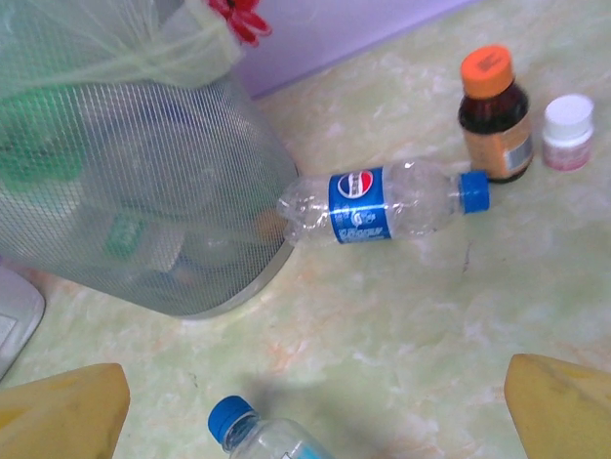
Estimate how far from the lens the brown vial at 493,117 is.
About 241 mm
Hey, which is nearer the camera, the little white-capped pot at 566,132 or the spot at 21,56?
The spot at 21,56
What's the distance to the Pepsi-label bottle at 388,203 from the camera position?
About 270 mm
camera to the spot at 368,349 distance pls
About 276 mm
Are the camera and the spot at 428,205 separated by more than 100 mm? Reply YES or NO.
YES
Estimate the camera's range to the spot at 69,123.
About 185 mm
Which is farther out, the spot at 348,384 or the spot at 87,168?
The spot at 348,384
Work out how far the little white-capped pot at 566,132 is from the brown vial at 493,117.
About 49 mm
